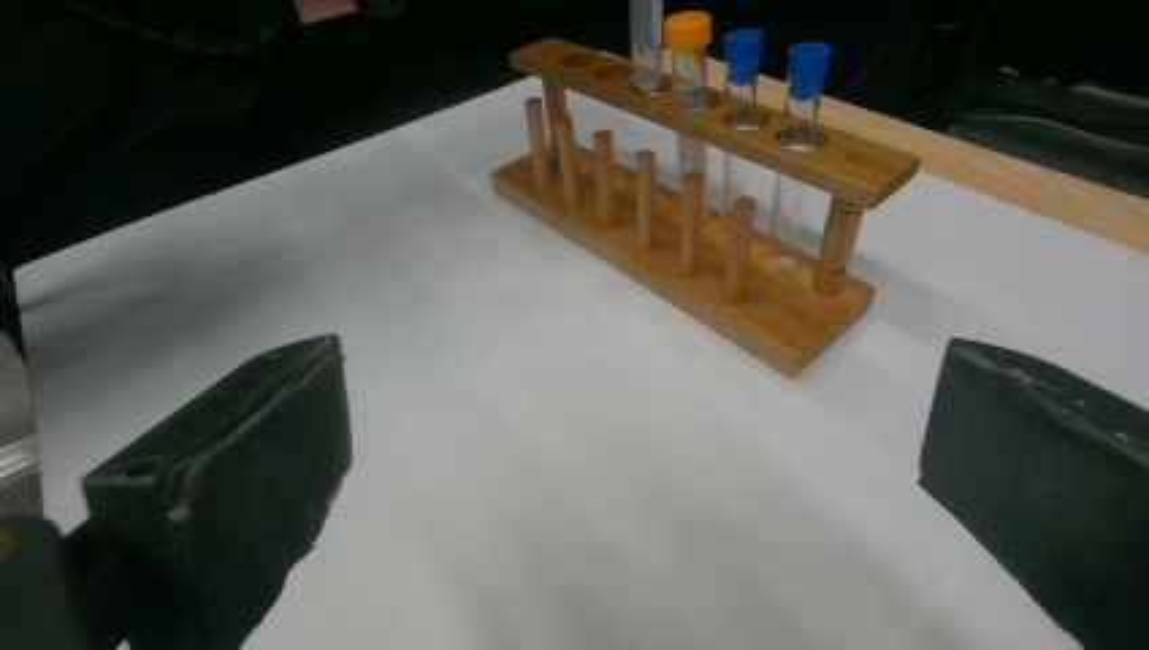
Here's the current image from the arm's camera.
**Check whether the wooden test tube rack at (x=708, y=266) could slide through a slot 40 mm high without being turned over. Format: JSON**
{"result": false}

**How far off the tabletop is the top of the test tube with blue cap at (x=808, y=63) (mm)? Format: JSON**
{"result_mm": 121}

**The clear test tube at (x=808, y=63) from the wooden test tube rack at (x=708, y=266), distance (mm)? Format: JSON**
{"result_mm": 108}

